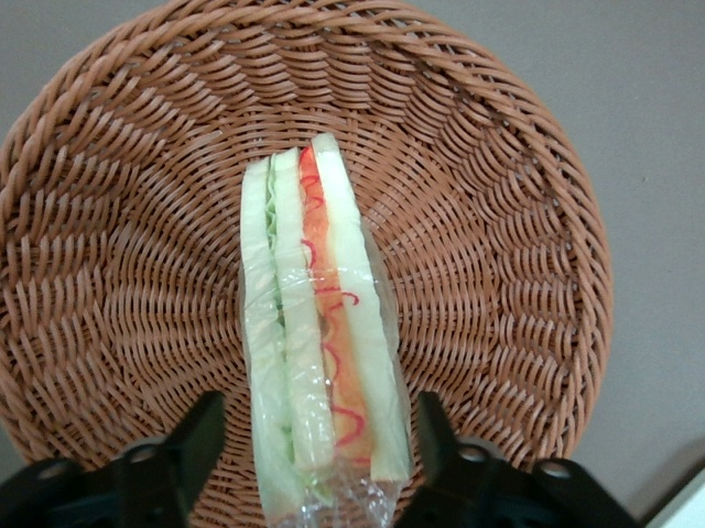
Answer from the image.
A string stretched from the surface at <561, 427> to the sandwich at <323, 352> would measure five inches.
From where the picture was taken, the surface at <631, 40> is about nine inches away.
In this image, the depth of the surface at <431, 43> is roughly seven inches.
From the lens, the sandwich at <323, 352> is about five inches away.
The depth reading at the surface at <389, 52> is seven inches.
